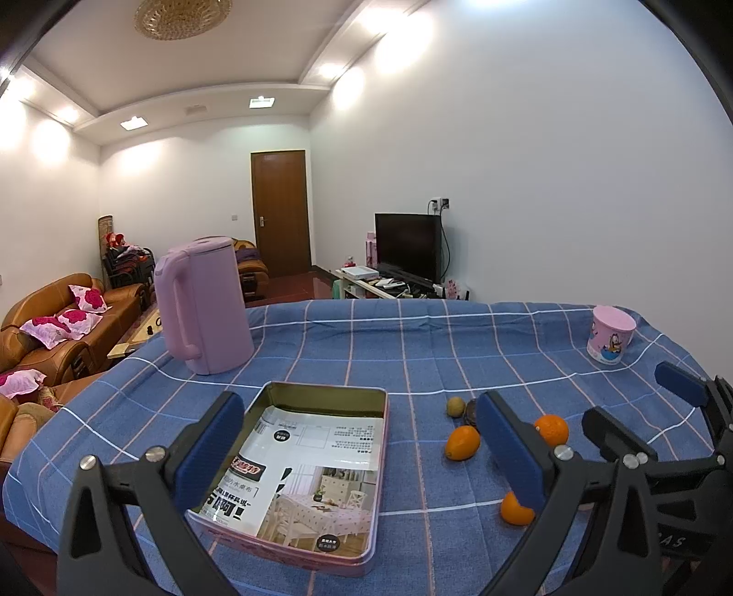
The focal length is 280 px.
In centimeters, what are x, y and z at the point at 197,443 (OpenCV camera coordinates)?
(-5.1, 4.1, 7.1)

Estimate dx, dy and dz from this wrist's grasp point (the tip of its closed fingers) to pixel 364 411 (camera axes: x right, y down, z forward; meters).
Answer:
(0.007, 0.082, 0.192)

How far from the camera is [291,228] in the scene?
4210mm

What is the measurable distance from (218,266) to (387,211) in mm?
2154

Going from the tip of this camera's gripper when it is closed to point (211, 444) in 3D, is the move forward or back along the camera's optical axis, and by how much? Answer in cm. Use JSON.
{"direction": "back", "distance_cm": 5.3}

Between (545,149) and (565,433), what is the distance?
4.289ft

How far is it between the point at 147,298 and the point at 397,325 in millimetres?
3466

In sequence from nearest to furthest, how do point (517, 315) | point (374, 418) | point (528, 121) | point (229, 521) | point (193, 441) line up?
point (193, 441), point (229, 521), point (374, 418), point (517, 315), point (528, 121)

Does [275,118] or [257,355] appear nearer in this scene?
[257,355]

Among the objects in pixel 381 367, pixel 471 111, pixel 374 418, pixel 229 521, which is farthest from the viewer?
pixel 471 111

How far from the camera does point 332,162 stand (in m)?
3.197

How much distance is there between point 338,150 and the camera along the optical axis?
9.770 ft

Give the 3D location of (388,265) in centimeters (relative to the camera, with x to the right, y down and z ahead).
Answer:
(23.9, -38.0, 219.3)

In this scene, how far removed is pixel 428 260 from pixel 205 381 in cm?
158.6

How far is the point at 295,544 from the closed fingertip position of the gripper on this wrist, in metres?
0.165

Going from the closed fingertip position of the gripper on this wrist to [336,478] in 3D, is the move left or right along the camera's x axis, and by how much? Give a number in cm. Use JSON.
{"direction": "left", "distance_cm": 2.1}

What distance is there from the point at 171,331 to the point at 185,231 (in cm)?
405.3

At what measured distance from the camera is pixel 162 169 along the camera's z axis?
2.992 meters

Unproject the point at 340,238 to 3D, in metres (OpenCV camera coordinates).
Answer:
(-0.230, -0.940, 3.404)

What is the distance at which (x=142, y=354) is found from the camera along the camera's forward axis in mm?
409

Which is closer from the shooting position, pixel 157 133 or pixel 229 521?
pixel 229 521

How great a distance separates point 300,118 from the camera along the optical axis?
3.672m

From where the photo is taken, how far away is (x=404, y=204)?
81.63 inches

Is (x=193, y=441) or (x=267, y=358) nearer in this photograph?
(x=193, y=441)

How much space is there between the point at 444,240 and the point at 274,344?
1.536 meters

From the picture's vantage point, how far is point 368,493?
0.724ft

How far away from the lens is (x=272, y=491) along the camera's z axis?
219 millimetres
